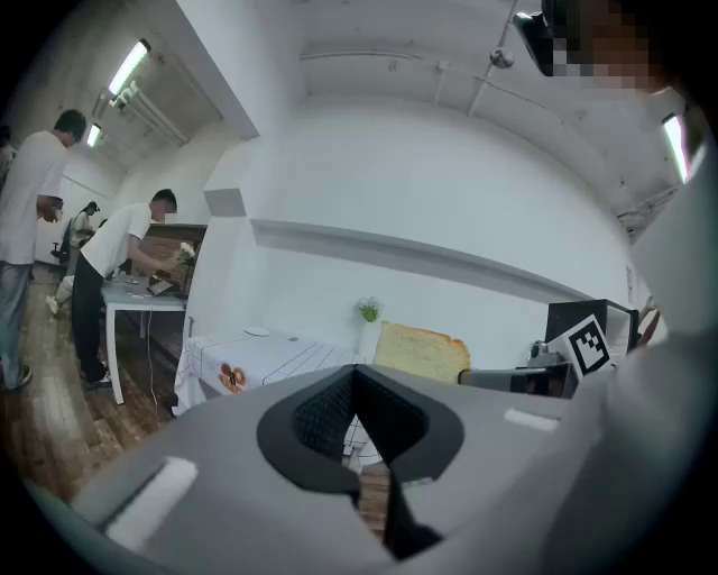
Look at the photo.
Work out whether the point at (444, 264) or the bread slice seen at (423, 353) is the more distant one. point at (444, 264)
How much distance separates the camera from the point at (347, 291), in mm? 1128
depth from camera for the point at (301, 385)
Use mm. 81
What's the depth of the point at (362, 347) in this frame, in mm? 1057
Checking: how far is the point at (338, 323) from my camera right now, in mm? 1107
